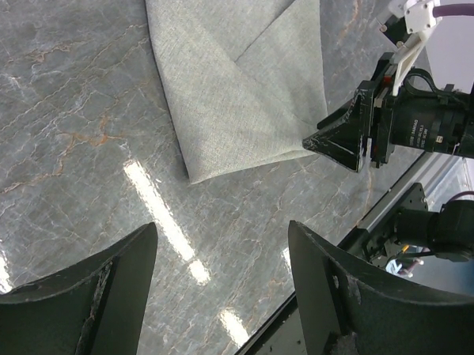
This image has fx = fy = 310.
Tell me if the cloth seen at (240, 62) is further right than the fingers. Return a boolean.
True
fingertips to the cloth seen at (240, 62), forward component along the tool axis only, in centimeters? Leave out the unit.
27.3
